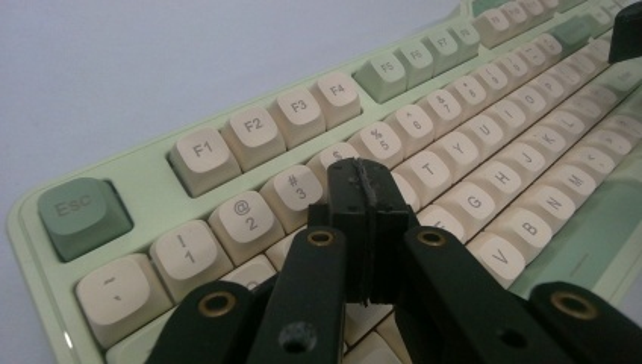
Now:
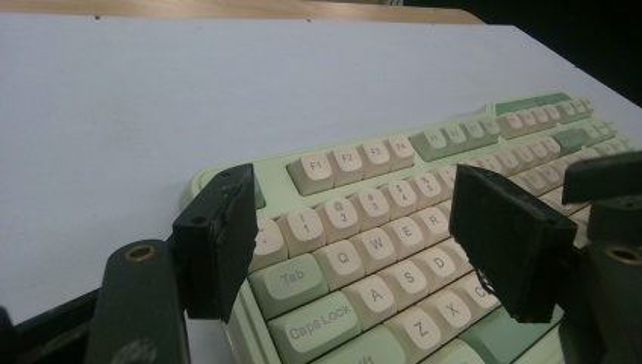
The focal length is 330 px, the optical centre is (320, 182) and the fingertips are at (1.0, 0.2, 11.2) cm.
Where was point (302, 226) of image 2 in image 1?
[181, 256]
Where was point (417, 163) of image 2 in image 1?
[366, 108]
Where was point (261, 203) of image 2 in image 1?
[123, 227]
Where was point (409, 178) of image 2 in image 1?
[353, 136]
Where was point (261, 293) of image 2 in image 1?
out of view
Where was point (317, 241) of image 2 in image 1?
[213, 271]
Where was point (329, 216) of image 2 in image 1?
[226, 227]
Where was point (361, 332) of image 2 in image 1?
out of view
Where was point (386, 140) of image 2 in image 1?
[314, 85]
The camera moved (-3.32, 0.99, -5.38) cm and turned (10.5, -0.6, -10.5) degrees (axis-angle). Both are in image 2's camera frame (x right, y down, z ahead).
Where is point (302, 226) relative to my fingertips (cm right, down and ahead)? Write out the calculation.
In image 1: (181, 256)
Lens distortion: small
Without the rotation = (181, 256) rotated by (-10.5, 0.6, 10.5) degrees = (160, 294)
Disparity in x = 160 − 302 = -142 px
Pixels from centre = 160 − 320 = -160 px
Depth = (focal length × move right − pixels from centre × move ahead) / disparity = (330 × (-3.32) − (-160) × (-5.38)) / (-142) = (-1095.6 − 860.8) / (-142) = -1956.4 / (-142) = 13.8 cm
Right of the camera = (x − centre x) × depth / focal length = (302 − 320) × 13.8 / 330 = -0.8 cm
Down from the camera = (y − centre y) × depth / focal length = (226 − 182) × 13.8 / 330 = 1.8 cm
Offset = (right, down, depth) − fingertips = (-0.8, 1.8, 13.8) − (1.0, 0.2, 11.2) = (-1.8, 1.6, 2.6) cm
Between the fingers? no
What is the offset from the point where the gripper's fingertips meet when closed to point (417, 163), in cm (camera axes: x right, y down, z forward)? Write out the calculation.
In image 1: (366, 108)
Lens distortion: small
Without the rotation = (366, 108) rotated by (-10.5, 0.6, 10.5) degrees = (376, 179)
Disparity in x = 376 − 417 = -41 px
Pixels from centre = 376 − 320 = 56 px
Depth = (focal length × move right − pixels from centre × move ahead) / disparity = (330 × (-3.32) − 56 × (-5.38)) / (-41) = (-1095.6 − (-301.28)) / (-41) = -794.32 / (-41) = 19.4 cm
Right of the camera = (x − centre x) × depth / focal length = (417 − 320) × 19.4 / 330 = 5.7 cm
Down from the camera = (y − centre y) × depth / focal length = (163 − 182) × 19.4 / 330 = -1.1 cm
Offset = (right, down, depth) − fingertips = (5.7, -1.1, 19.4) − (1.0, 0.2, 11.2) = (4.7, -1.3, 8.2) cm
Between the fingers? no
